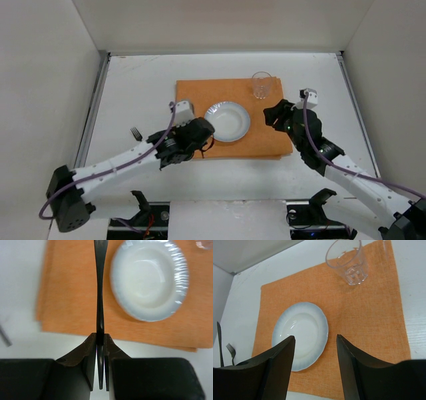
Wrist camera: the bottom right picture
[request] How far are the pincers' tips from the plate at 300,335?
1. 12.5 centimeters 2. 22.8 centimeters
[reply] 2
